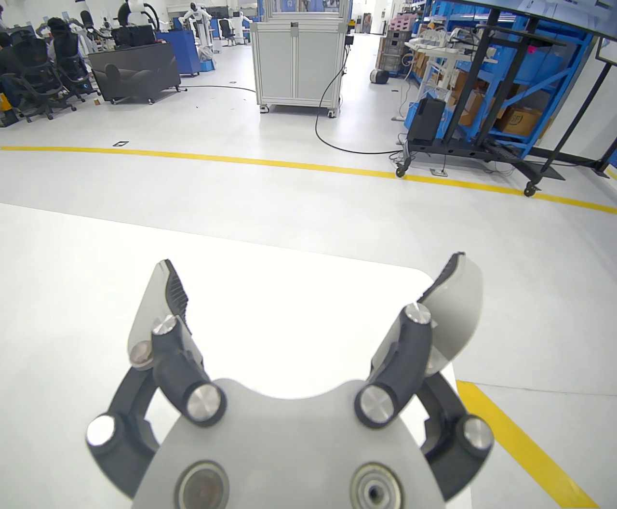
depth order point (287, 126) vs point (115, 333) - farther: point (287, 126)
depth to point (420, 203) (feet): 4.9
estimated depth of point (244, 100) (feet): 9.8
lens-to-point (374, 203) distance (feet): 4.9
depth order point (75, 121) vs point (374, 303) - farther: point (75, 121)
